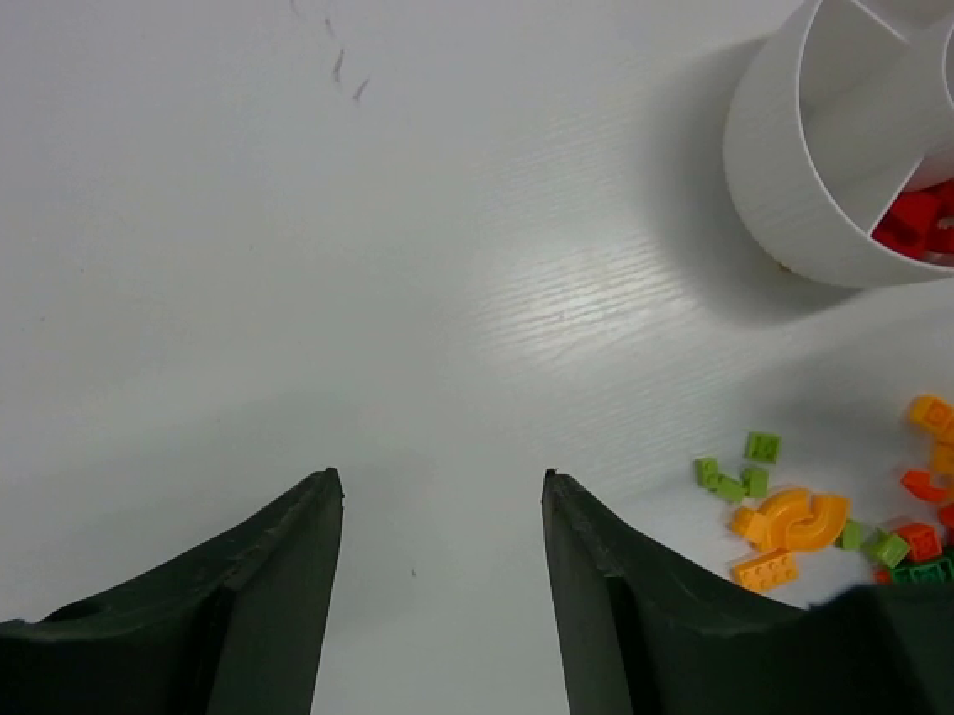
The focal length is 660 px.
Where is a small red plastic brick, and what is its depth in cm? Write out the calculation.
Pixel: (921, 537)
Endpoints: (912, 523), (930, 559)
Size in the image = √((930 − 912)² + (559 − 523)²) = 40 px
Physical size ≈ 2.2 cm
Depth = focal length × physical size ÷ size in the image = 660 × 2.2 ÷ 40 = 36.3 cm
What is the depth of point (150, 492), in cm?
35.3
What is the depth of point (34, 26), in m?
0.338
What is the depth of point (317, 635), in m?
0.129
